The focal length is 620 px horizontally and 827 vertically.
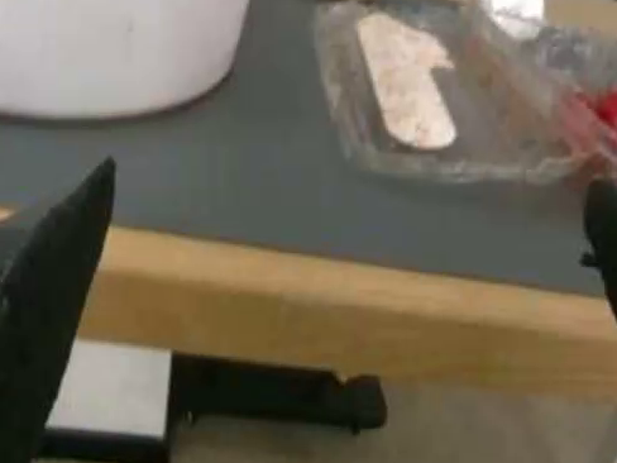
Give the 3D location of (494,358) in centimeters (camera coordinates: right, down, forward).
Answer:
(6.4, 3.2, 21.2)

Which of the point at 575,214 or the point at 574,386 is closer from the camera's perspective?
the point at 574,386

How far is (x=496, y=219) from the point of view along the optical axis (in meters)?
0.252

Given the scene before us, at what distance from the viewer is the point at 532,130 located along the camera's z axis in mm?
303

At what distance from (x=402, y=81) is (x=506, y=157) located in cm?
7.0

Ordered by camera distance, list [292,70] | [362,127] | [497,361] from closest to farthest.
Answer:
[497,361]
[362,127]
[292,70]

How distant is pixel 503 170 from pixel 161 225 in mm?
160

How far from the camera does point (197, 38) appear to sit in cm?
24.6

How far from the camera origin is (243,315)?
194mm

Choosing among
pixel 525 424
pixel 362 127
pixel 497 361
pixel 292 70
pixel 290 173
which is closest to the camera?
pixel 497 361

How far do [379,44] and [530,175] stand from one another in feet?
0.379

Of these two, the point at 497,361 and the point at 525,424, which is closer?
the point at 497,361

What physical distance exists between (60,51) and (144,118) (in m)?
0.044

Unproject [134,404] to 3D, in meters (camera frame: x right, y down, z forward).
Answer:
(-0.330, 0.245, 1.167)

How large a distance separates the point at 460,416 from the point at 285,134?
1.282 meters

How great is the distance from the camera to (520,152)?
0.288 meters

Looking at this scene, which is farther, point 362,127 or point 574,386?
point 362,127

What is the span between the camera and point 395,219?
0.235m

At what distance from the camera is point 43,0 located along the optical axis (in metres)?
0.199

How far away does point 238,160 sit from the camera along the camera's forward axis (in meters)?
0.241

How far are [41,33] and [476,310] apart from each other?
16.3 cm

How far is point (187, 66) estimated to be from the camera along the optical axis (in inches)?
9.84

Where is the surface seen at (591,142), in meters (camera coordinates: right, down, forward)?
(0.127, -0.030, 0.273)
